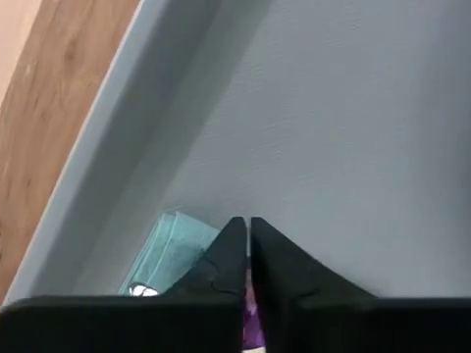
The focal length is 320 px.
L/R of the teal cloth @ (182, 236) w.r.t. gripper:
Left.
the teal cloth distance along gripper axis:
26 millimetres.
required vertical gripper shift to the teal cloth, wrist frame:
16 millimetres down.
